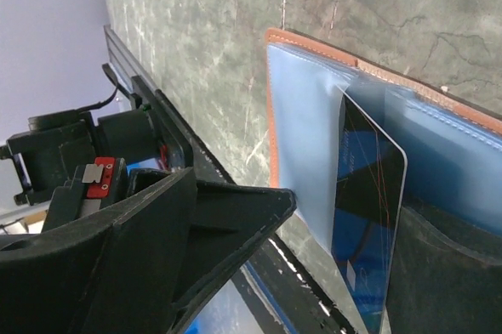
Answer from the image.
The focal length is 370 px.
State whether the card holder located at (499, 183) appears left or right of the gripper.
Right
